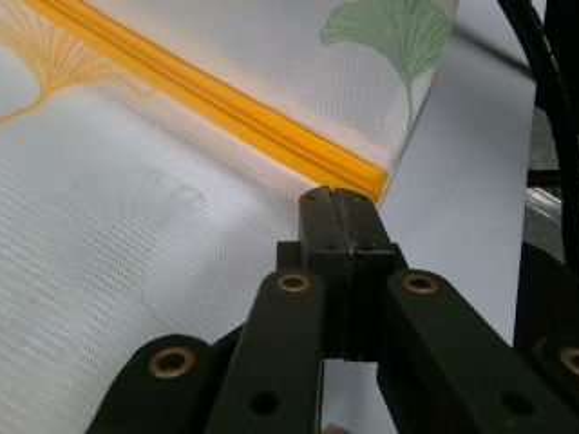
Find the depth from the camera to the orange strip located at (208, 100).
Roughly 11.8 cm.
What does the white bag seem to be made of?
Woven mesh fabric
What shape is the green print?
It is shaped like a fan, with a thin stem.
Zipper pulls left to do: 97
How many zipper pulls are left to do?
There are 97 zipper pulls left to do.
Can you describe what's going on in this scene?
A black gripper with its jaws together is at the end of a yellow-orange zipper on a white mesh item. The item is printed with leaf designs and lies on a plain pale surface. Some dark objects and a cable are visible at the right side.
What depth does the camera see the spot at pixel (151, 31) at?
I'd say 12.3 cm.
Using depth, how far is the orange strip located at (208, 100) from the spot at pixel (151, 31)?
approx 3.1 cm
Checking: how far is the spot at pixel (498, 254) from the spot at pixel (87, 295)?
I'd say 12.1 cm.
